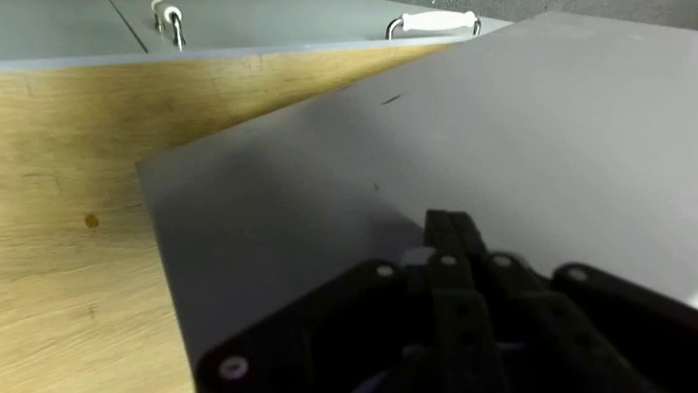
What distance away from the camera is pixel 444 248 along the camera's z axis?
13.9 cm

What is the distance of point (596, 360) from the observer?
80 millimetres

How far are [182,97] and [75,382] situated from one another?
0.267 m

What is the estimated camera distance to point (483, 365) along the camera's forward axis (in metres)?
0.078

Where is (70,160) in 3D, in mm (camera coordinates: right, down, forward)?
(-199, -26, 331)

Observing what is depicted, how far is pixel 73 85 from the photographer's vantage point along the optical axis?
0.310 meters

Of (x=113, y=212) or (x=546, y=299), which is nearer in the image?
(x=546, y=299)

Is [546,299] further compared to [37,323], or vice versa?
[37,323]

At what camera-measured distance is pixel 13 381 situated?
1.223ft

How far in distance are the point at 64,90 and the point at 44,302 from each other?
0.560 feet

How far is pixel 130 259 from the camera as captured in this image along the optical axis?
0.377m

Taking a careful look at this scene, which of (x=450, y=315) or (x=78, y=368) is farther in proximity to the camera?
(x=78, y=368)

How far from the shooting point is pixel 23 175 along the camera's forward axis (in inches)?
12.72

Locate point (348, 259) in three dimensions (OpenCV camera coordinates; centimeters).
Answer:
(0.0, 2.4, 17.3)

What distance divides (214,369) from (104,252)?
32.9 cm

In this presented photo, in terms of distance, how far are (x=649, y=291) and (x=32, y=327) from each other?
419 mm

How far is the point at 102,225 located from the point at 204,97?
0.130 m

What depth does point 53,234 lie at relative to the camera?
34.6 cm

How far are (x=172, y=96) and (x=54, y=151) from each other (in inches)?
3.52

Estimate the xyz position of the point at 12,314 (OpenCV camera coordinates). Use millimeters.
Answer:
(-258, 90, 355)

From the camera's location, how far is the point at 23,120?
308 millimetres

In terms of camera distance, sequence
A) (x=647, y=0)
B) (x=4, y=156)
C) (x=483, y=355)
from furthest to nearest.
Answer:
(x=647, y=0), (x=4, y=156), (x=483, y=355)

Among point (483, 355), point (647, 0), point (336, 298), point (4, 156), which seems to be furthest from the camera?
point (647, 0)
